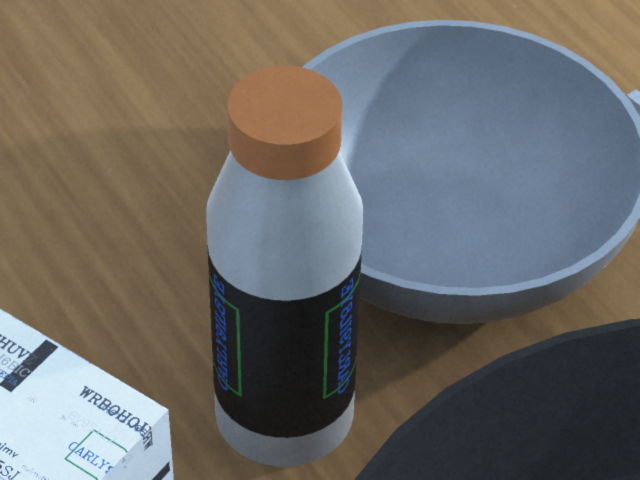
Input: How much larger is the depth of the bowl at [482, 167] than that of point [325, 287]? No need to be exact. Tell me briefly.
Output: About 139 mm.
Input: camera distance: the bottle at [284, 270] less than point [578, 103]?
Output: yes
Input: Need depth of point [474, 93] from the camera. No need to be exact. Tell me briefly.
Output: Depth: 635 mm.
Input: The bowl at [482, 167] and the bottle at [284, 270]: distance? No need to be exact. Tell me briefly.
Output: 167 mm or so.
Input: What's the depth to point [349, 126]? No need to be exact. Tell me briefly.
Output: 627 mm.
